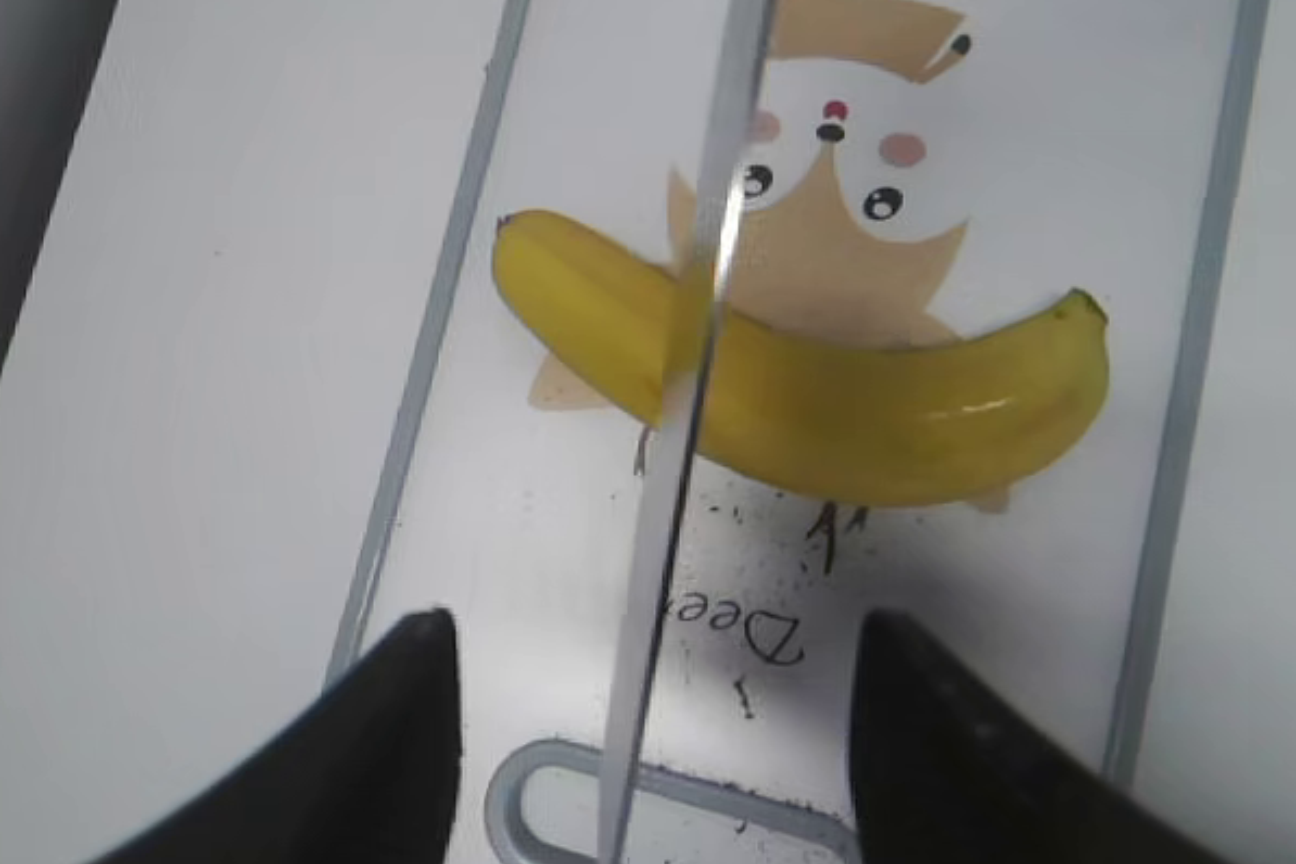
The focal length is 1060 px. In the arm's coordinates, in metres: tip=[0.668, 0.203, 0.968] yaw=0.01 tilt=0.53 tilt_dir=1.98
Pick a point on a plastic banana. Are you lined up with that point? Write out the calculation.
Plastic banana: at (828, 420)
Going straight down, the gripper lands at: (785, 608)
Offset right in the picture: about 0.014 m
Offset up in the picture: about 0.048 m
Picture right, in the arm's axes = (cos(yaw), sin(yaw)) = (cos(0.01), sin(0.01)) = (1.000, 0.010)
Picture up, in the arm's axes = (-sin(yaw), cos(yaw)) = (-0.010, 1.000)
Move = offset right * picture right + offset up * picture up = 0.014 * (1.000, 0.010) + 0.048 * (-0.010, 1.000) = (0.014, 0.048) m
Target = tip + move = (0.668, 0.203) + (0.014, 0.048) = (0.682, 0.251) m
Distance to move = sqrt(0.014^2 + 0.048^2) = 0.050 m
Lined up (within 0.02 m)? 0.050 >= 0.02, so no
